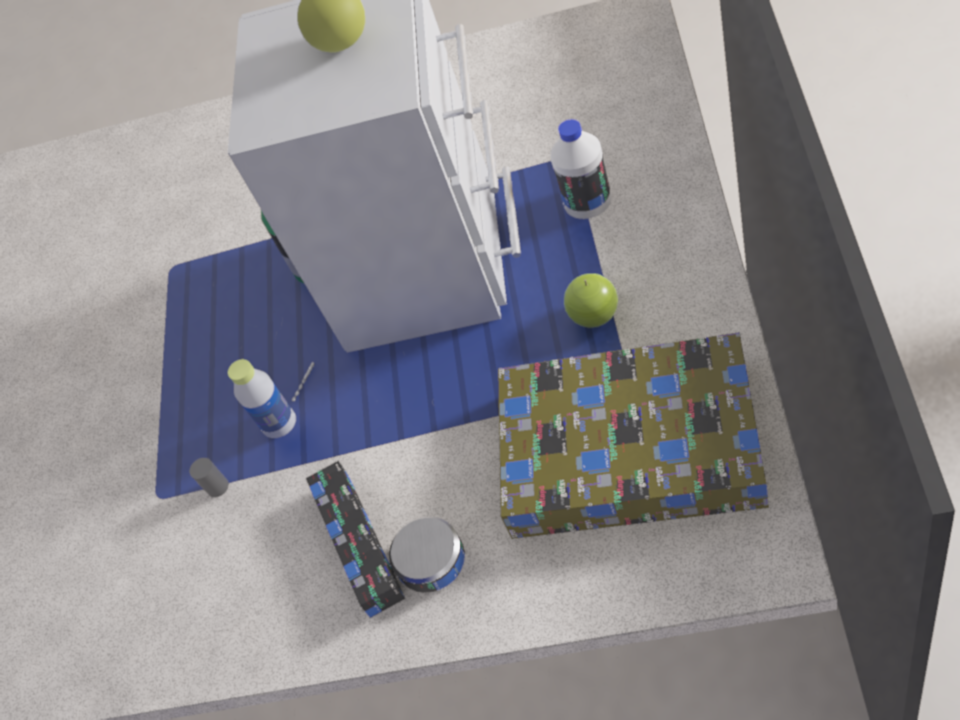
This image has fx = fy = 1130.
Pixel (x=594, y=358) appears at a camera distance of 1.38 m.
The bottle at pixel (x=580, y=171) appears at a camera distance of 1.51 m.
The camera depth at the box at pixel (x=628, y=438) is 1.30 m.
A string stretched from the box at pixel (x=628, y=438) to the bottle at pixel (x=580, y=171) would measure 0.40 m.
Seen from the camera, pixel (x=386, y=120) lies at a depth of 1.23 m.
Pixel (x=385, y=584) has a depth from the camera of 1.29 m.
